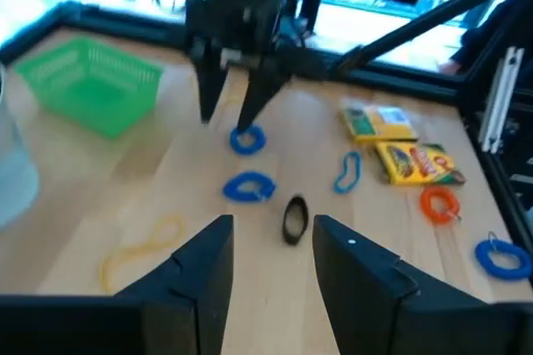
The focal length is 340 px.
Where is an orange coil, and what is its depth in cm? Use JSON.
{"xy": [440, 217], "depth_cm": 39.2}
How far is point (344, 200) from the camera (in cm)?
40.0
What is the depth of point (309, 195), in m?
0.399
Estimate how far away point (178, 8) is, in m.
0.685
